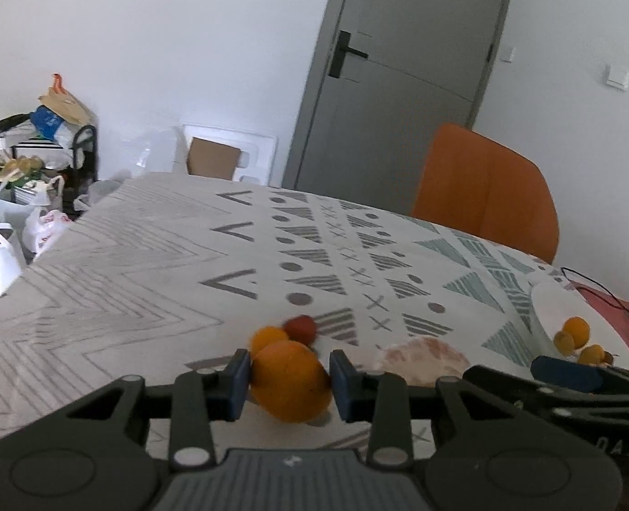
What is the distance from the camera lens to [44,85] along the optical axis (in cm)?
118.9

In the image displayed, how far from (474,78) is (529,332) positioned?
163.3 cm

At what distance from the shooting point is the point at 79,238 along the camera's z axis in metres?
0.248

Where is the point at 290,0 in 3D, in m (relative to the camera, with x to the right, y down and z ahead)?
(-0.083, -1.155, 1.210)

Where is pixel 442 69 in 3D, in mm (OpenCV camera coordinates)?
(643, -930, 1421)

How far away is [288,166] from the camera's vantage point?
1.622 metres

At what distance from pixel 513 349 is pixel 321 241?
222mm

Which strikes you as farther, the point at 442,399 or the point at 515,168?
the point at 515,168

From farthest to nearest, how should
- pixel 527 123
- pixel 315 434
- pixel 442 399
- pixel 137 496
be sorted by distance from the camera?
pixel 527 123
pixel 315 434
pixel 442 399
pixel 137 496

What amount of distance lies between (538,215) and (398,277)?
2.237 ft

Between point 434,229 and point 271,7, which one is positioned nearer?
point 434,229

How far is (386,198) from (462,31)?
101.7 cm

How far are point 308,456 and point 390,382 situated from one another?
44 mm

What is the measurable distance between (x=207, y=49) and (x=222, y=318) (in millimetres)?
1518

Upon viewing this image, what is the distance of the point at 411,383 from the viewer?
0.198 meters

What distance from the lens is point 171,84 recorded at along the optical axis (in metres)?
1.347

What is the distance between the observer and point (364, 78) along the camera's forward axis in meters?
1.428

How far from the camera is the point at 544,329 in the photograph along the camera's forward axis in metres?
0.250

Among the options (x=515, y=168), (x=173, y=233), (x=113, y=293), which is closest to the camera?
(x=113, y=293)

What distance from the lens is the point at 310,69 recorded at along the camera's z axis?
54.68 inches

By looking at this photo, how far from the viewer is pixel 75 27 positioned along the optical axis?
1.079 m

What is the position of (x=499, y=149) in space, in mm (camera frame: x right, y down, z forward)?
(483, -281, 757)

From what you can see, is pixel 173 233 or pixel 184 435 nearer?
pixel 184 435
